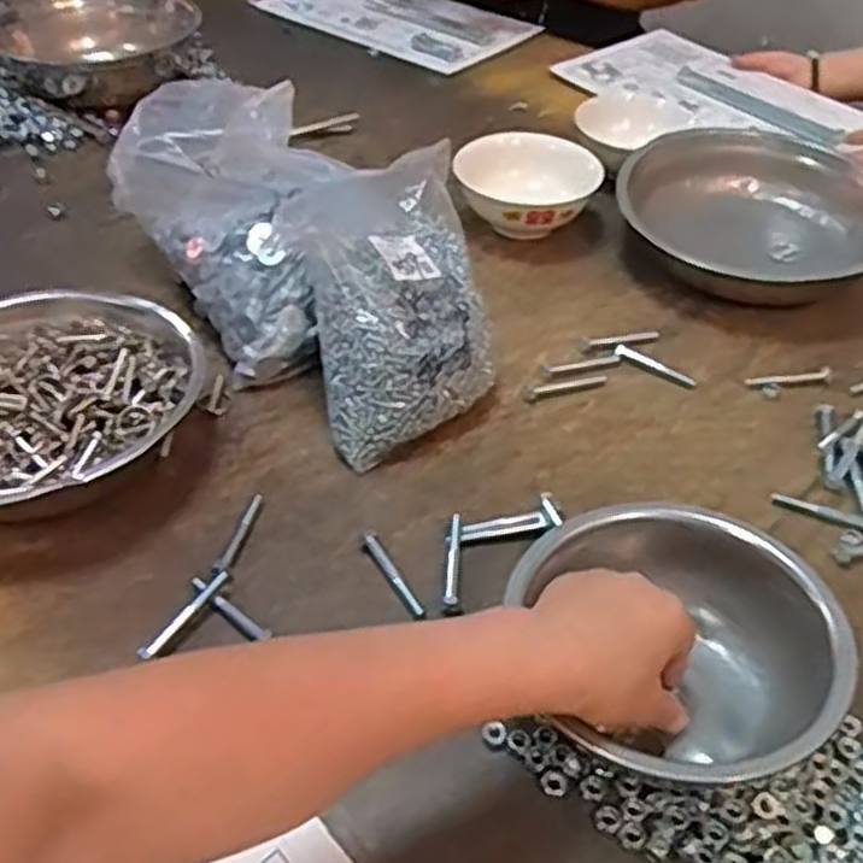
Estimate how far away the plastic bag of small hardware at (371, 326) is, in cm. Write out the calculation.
Edges: (357, 170), (423, 435)
Real size: about 20.6 cm
Size in the image = sqrt((423 - 357)^2 + (435 - 170)^2) = 273 px
Focal length: about 900 px
Distance from the camera = focal length * real size / size in the image = 900 * 20.6 / 273 = 67.9 cm
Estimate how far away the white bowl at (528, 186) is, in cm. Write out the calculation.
Edges: (452, 171), (605, 171)
Real size: about 15.4 cm
Size in the image = 605 - 452 = 153 px
Distance from the camera = focal length * real size / size in the image = 900 * 15.4 / 153 = 90.6 cm
